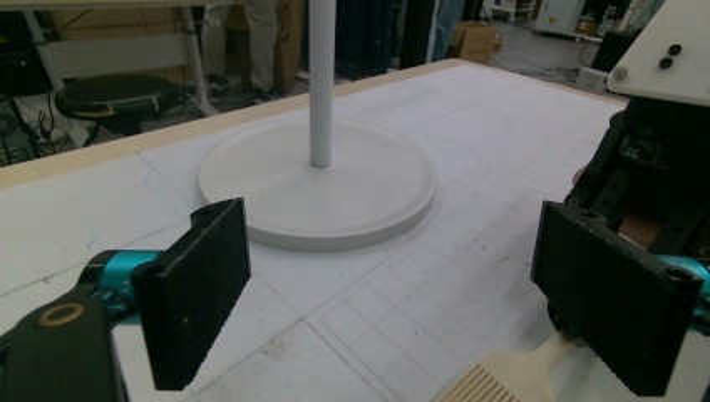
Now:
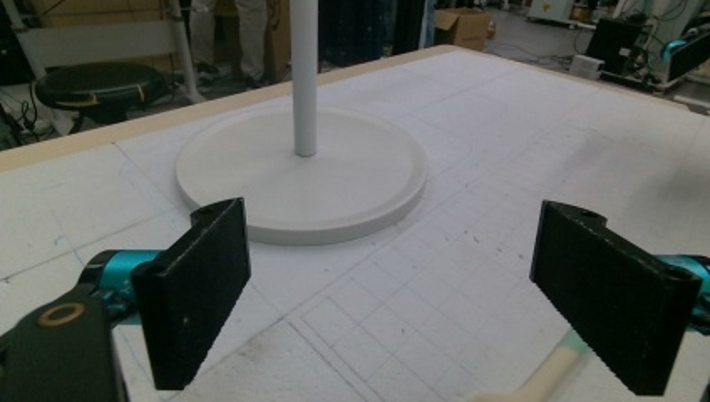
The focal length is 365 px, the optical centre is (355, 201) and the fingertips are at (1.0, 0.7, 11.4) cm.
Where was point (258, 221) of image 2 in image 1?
[277, 229]
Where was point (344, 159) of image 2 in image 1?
[357, 170]
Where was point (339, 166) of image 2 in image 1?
[352, 177]
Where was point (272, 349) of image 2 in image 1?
[292, 347]
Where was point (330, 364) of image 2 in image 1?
[347, 362]
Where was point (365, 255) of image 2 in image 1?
[379, 261]
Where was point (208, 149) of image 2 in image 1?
[228, 160]
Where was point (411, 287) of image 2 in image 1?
[422, 292]
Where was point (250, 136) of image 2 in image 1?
[267, 147]
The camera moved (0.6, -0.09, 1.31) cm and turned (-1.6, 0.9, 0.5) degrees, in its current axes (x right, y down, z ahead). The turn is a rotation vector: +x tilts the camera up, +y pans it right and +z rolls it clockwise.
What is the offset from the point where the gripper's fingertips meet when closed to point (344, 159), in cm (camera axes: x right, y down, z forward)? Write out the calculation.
Same point in image 1: (357, 170)
Lens distortion: small
With the camera's turn undone = (357, 170) rotated by (1.6, -0.9, -0.5) degrees = (351, 160)
Parallax in x = 351 - 344 = 7 px, too small to triangulate
Depth ≈ 30.8 cm
Right of the camera = (x - centre x) · depth / focal length = (344 - 355) · 30.8 / 365 = -0.9 cm
Down from the camera = (y - centre y) · depth / focal length = (159 - 201) · 30.8 / 365 = -3.5 cm
From the fingertips = (right, down, depth) - fingertips = (-0.9, -3.5, 30.8) - (1.0, 0.7, 11.4) = (-1.9, -4.2, 19.4) cm
Between the fingers? no
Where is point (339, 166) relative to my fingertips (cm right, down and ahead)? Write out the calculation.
Same point in image 1: (352, 177)
Lens distortion: small
With the camera's turn undone = (352, 177) rotated by (1.6, -0.9, -0.5) degrees = (346, 167)
Parallax in x = 346 - 339 = 7 px, too small to triangulate
Depth ≈ 29.9 cm
Right of the camera = (x - centre x) · depth / focal length = (339 - 355) · 29.9 / 365 = -1.3 cm
Down from the camera = (y - centre y) · depth / focal length = (166 - 201) · 29.9 / 365 = -2.9 cm
From the fingertips = (right, down, depth) - fingertips = (-1.3, -2.9, 29.9) - (1.0, 0.7, 11.4) = (-2.3, -3.6, 18.5) cm
Between the fingers? no
